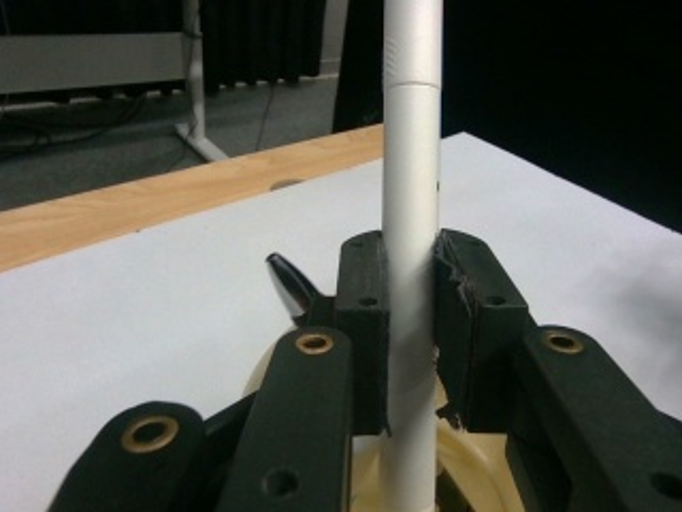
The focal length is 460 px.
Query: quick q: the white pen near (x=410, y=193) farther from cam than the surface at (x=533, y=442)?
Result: yes
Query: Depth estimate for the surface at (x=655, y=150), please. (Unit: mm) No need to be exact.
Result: 624
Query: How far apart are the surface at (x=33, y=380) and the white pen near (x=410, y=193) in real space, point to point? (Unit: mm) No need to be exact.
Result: 213
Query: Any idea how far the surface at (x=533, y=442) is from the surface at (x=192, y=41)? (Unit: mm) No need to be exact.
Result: 1691
